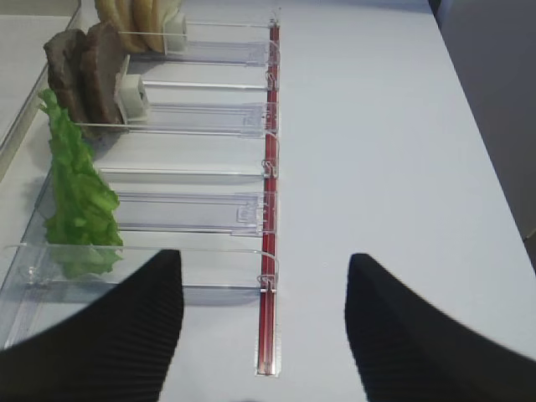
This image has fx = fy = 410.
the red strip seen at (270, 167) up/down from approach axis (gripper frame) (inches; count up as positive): -2
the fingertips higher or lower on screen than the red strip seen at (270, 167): lower
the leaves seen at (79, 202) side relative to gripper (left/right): left
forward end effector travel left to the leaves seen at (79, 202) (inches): 5
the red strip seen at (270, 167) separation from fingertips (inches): 10
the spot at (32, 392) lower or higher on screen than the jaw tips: lower
